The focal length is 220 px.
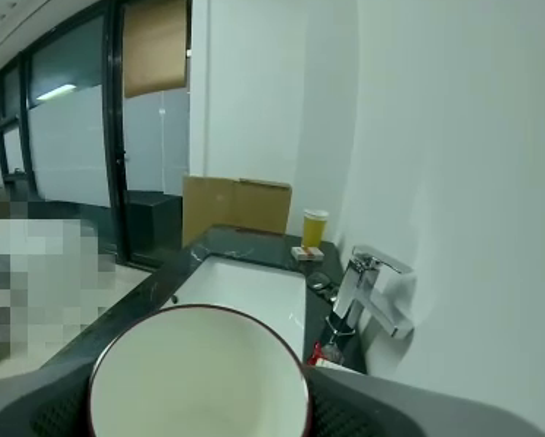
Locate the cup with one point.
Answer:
(199, 404)

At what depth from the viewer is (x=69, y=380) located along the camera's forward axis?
39 millimetres

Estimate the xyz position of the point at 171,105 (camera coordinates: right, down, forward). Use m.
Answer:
(-0.688, -0.864, 1.469)

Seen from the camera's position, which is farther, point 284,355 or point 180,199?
point 180,199

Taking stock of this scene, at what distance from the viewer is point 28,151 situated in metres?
1.69

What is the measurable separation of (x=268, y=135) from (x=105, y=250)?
6.471 ft

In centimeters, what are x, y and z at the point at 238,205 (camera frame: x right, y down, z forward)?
(-18.5, -7.6, 124.7)

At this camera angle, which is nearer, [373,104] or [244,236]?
[373,104]

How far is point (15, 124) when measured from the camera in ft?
5.30

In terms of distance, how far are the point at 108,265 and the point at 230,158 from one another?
1.65 metres

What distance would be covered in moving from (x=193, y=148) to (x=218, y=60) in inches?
20.07

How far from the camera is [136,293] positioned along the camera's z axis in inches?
15.76

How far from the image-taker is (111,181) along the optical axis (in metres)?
1.61

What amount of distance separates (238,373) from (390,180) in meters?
0.51

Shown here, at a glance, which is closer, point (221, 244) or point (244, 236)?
point (221, 244)

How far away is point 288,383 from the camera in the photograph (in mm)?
74

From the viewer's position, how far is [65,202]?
71.35 inches

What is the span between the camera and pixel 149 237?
180.8 cm
